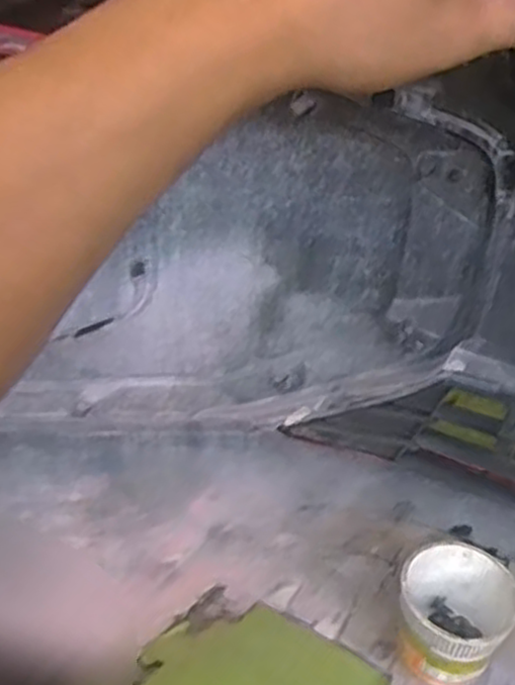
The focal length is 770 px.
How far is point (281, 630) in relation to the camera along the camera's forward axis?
64.2cm

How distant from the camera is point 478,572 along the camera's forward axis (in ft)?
2.063

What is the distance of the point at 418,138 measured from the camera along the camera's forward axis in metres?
0.601

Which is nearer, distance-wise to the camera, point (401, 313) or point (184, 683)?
point (184, 683)

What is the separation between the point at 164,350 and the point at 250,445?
0.530ft

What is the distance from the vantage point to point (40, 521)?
2.611 feet

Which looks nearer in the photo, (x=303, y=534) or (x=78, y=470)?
(x=303, y=534)

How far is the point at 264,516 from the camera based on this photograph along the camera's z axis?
776 millimetres

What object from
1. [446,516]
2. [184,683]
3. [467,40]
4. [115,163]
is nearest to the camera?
[115,163]

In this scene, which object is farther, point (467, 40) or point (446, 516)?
point (446, 516)

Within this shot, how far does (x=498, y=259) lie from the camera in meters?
0.636

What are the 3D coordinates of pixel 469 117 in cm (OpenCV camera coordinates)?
(15.9, -16.8, 55.6)

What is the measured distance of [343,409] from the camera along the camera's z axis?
2.298ft

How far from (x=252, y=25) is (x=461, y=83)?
0.324 metres

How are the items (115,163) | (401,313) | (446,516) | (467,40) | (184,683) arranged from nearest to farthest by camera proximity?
1. (115,163)
2. (467,40)
3. (184,683)
4. (401,313)
5. (446,516)

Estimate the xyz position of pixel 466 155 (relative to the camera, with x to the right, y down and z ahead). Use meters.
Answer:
(0.166, -0.149, 0.590)

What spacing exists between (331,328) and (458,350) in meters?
0.122

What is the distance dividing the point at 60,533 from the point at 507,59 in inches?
23.60

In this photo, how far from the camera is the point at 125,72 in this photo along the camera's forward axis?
0.245m

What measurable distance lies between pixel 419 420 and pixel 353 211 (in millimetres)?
195

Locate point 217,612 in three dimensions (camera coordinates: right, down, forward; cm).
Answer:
(-3.3, 23.0, 66.3)

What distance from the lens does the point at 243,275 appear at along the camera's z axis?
69.7 centimetres

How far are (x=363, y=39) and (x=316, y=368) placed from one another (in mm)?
486
